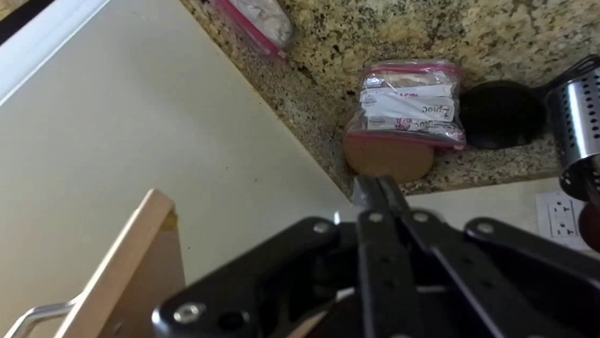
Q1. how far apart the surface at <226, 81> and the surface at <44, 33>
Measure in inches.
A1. 10.4 in

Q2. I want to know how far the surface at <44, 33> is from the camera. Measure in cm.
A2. 49.9 cm

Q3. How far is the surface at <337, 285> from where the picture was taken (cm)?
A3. 12.5 cm

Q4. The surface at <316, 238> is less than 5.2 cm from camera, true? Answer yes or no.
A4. No

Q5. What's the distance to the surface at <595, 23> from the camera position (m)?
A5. 0.556 m

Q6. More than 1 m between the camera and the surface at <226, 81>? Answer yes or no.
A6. No

